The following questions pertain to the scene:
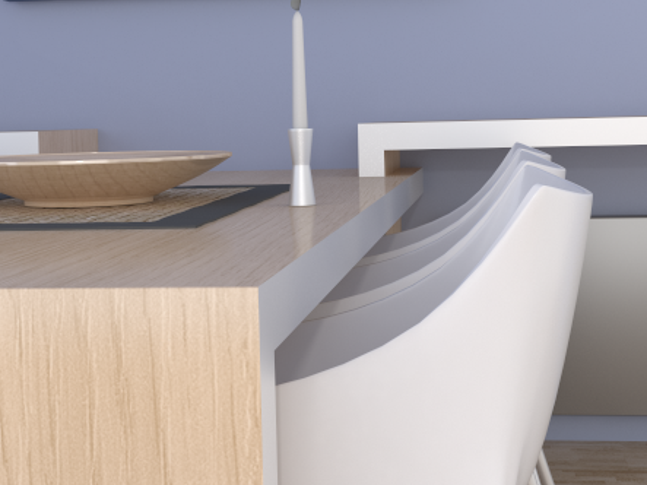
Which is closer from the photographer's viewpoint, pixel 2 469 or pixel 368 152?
pixel 2 469

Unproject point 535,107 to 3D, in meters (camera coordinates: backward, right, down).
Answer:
(-3.35, 0.55, -0.35)

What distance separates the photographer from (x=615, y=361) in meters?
3.31

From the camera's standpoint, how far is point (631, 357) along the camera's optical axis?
331cm

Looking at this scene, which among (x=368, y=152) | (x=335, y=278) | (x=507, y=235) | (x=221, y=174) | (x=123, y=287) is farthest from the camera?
(x=221, y=174)

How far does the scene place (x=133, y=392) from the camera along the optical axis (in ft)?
3.70

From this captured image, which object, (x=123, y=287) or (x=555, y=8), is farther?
(x=555, y=8)

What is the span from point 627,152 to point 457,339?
221cm

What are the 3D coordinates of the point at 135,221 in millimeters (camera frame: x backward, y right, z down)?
(-1821, -265, -30)

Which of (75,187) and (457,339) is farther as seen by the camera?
(75,187)

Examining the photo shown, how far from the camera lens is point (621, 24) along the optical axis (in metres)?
3.30

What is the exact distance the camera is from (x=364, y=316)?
5.58 ft

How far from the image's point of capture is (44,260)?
1351 mm

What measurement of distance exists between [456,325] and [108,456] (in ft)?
1.14

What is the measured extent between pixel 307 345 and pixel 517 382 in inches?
19.4

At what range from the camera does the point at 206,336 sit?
3.66 feet

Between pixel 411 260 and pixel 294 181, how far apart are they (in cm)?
33

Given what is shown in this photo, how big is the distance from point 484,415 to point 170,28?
2399mm

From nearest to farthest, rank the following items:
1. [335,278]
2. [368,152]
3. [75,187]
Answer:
[335,278] → [75,187] → [368,152]

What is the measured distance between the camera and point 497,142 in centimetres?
292

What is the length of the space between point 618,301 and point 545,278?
2097mm

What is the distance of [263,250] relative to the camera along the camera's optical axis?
1.40 meters

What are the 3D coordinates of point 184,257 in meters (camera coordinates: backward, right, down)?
(-1.35, -0.14, 0.02)
